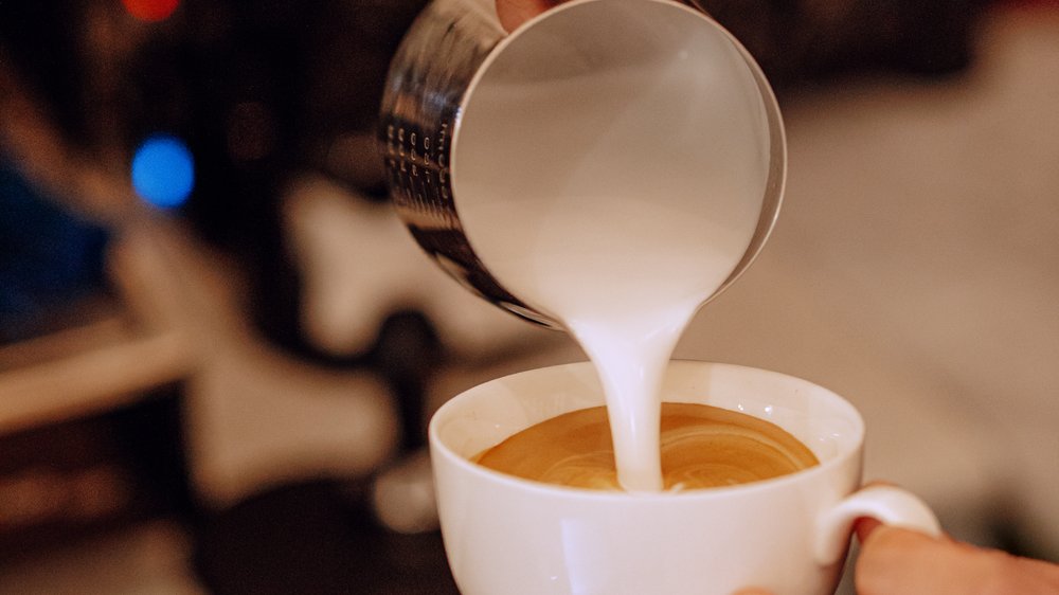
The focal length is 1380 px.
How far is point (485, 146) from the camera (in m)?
0.349
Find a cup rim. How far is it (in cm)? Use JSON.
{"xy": [644, 497], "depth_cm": 29.1}
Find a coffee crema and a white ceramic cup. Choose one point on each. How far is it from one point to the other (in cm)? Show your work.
Coffee crema: pixel (683, 450), depth: about 36.6 cm
White ceramic cup: pixel (654, 526), depth: about 29.1 cm
Offset across the image: about 1.6 cm
Depth offset = 36.6 - 29.1 = 7.5 cm
Total distance = sqrt(offset across the image^2 + depth offset^2) = sqrt(1.6^2 + 7.5^2) = 7.7 cm
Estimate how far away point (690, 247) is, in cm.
36.3
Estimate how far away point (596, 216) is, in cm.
36.8
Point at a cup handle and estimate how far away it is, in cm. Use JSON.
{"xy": [874, 508], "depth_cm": 29.7}
